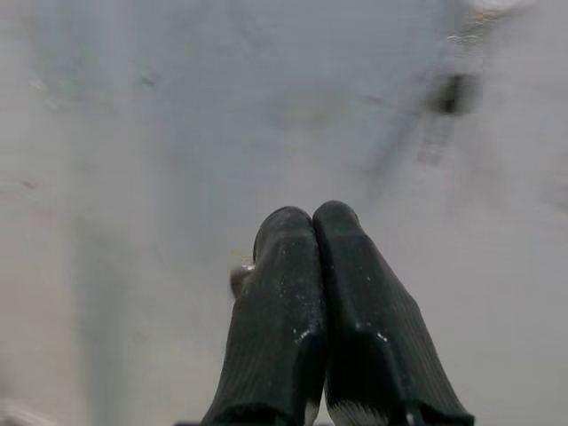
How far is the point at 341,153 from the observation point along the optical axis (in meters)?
0.372

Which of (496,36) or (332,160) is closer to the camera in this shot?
(496,36)

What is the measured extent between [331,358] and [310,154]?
0.331m

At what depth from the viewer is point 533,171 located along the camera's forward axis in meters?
0.323

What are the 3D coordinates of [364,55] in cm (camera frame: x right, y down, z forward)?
(7.4, -14.2, 33.2)

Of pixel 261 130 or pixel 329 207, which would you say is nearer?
pixel 329 207

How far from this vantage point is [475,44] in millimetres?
299

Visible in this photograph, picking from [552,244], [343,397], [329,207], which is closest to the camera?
[343,397]

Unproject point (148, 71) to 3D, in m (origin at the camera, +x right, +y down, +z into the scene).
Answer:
(-0.155, -0.158, 0.411)

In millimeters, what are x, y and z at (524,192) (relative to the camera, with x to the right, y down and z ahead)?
(223, -16, 331)

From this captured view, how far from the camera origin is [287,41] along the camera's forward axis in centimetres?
35.1

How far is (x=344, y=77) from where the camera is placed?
0.345m

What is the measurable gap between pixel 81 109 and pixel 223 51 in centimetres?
21.8

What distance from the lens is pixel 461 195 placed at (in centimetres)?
34.8

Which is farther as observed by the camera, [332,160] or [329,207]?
[332,160]

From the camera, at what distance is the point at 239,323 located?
0.060 metres

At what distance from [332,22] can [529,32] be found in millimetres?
161

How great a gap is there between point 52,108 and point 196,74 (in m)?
0.227

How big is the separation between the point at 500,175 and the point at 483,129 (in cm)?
4.7

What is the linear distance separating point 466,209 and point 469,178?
0.101ft

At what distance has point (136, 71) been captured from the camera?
1.366ft

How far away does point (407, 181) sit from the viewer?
0.359 metres

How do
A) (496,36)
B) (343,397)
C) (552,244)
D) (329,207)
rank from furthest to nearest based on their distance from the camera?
(552,244) > (496,36) > (329,207) > (343,397)
